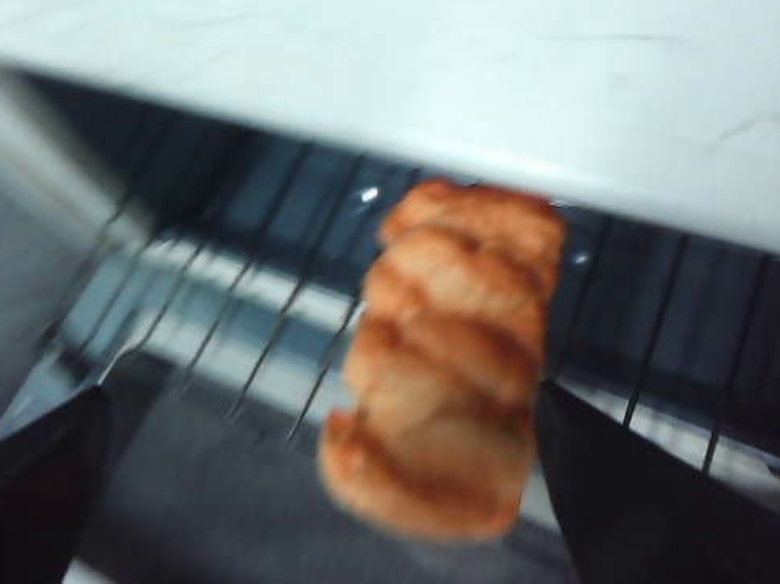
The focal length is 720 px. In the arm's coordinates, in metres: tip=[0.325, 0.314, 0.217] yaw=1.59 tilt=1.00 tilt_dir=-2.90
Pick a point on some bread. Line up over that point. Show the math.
Bread: at (427, 460)
Spot straight below the gripper: (413, 507)
Gap right in the picture ≈ 0.005 m
Gap up in the picture ≈ 0.011 m
Picture right, in the arm's axes = (cos(yaw), sin(yaw)) = (cos(1.59), sin(1.59)) = (-0.019, 1.000)
Picture up, in the arm's axes = (-sin(yaw), cos(yaw)) = (-1.000, -0.019)
Move = gap right * picture right + gap up * picture up = 0.005 * (-0.019, 1.000) + 0.011 * (-1.000, -0.019) = (-0.011, 0.005) m
Target = tip + move = (0.325, 0.314) + (-0.011, 0.005) = (0.314, 0.319) m
Length of the move = sqrt((-0.011)^2 + 0.005^2) = 0.012 m
Already lined up (within 0.02 m)? 0.012 < 0.02, so yes
